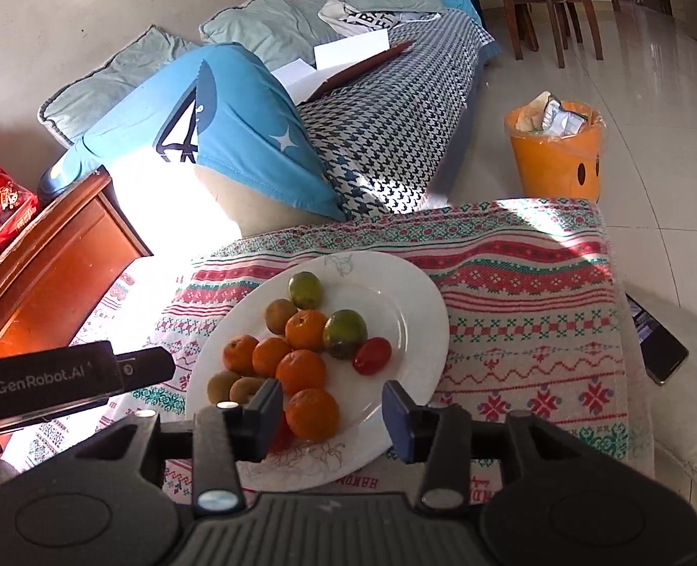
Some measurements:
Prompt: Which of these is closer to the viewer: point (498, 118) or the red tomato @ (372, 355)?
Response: The nearer one is the red tomato @ (372, 355).

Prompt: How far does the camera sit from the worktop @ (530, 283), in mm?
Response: 245 mm or so.

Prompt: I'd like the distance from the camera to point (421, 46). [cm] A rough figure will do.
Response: That's 90 cm.

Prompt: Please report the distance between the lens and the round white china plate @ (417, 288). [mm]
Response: The depth is 264 mm.

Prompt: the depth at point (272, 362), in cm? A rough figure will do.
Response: Looks like 25 cm.

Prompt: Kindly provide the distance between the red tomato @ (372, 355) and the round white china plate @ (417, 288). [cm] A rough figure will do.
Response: Estimated: 6 cm.

